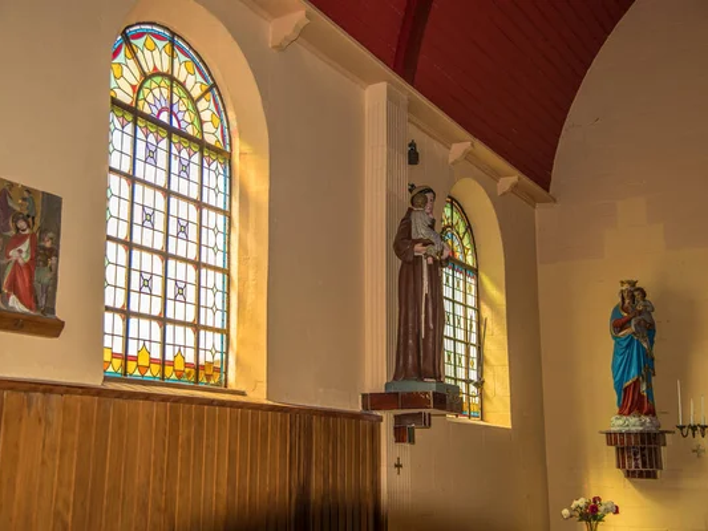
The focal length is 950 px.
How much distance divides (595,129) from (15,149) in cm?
902

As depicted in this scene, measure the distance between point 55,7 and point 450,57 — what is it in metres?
5.21

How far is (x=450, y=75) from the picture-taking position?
33.5 feet

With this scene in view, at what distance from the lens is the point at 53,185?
18.3 ft

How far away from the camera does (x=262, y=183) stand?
7.48 metres

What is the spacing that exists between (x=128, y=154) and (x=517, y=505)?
21.9 ft

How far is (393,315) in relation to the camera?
859 cm

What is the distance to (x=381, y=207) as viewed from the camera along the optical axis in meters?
8.69

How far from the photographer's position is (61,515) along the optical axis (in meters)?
5.19

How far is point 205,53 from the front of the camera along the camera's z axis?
746 centimetres

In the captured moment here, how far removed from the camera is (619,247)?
12.2 metres

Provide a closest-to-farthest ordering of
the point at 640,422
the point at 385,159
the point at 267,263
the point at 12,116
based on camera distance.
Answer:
the point at 12,116 < the point at 267,263 < the point at 385,159 < the point at 640,422

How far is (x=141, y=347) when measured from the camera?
6.45m

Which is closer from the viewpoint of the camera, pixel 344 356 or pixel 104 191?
pixel 104 191

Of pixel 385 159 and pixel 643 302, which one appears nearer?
pixel 385 159

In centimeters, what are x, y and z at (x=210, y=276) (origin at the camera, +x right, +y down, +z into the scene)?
(-109, 9, 725)

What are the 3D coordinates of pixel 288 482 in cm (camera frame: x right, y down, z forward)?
(-48, 160, 703)

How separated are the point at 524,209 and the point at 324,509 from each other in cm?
636

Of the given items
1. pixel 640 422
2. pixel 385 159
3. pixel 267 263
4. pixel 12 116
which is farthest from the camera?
pixel 640 422

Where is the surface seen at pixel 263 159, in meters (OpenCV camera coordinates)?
(-0.71, -0.83, 7.51)

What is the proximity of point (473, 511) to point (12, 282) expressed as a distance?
6.24 meters

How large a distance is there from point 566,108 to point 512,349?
351 cm

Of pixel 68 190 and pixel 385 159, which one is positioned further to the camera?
pixel 385 159
